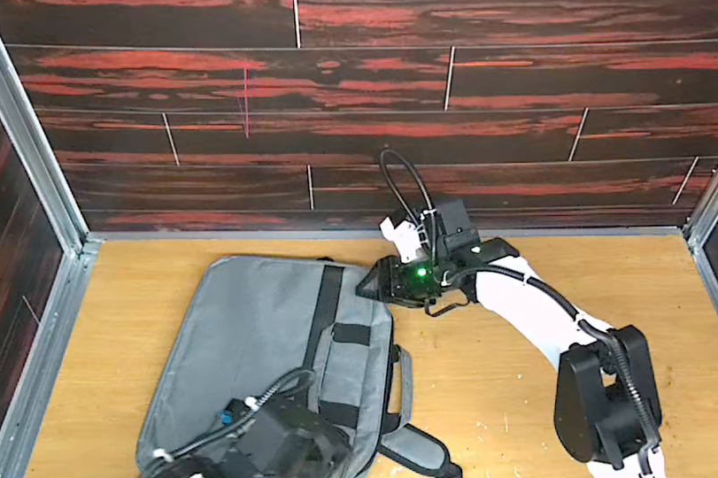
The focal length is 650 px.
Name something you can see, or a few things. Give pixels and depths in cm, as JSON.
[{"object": "grey zippered laptop bag", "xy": [220, 324], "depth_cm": 103.2}]
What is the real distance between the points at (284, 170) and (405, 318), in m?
0.333
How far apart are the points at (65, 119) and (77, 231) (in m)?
0.244
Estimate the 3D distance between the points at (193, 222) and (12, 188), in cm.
30.8
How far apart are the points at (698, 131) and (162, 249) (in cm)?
97.0
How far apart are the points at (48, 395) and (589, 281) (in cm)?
92.7
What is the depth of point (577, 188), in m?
1.173
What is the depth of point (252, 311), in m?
1.035
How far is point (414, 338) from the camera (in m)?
1.089
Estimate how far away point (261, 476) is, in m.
0.598
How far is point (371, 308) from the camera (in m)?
1.028
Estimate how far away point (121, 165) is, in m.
1.133
